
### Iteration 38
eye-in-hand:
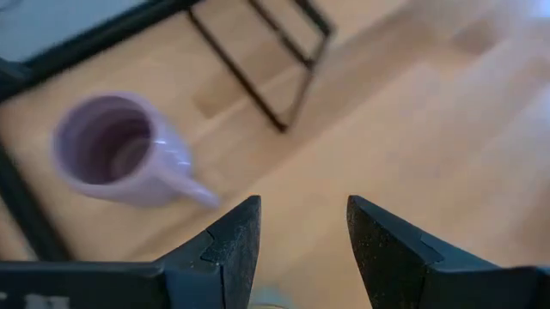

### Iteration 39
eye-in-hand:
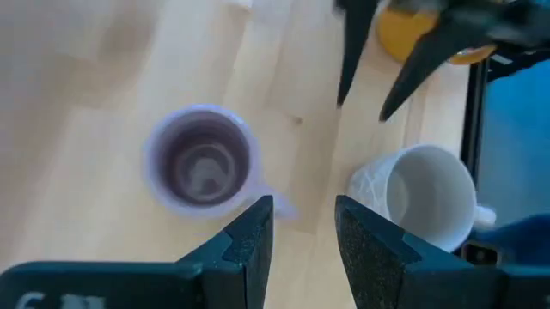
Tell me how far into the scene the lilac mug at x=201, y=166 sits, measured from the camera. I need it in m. 0.292 meters
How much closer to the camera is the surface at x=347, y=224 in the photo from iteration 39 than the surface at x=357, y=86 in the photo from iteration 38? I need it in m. 0.276 meters
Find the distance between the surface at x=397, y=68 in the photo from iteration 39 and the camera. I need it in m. 0.382 meters
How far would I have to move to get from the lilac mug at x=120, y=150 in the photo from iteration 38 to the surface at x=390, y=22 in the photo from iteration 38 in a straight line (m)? 0.391 meters
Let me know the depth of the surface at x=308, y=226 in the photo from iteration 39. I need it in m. 0.323 meters
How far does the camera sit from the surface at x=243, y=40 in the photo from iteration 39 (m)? 0.334 meters
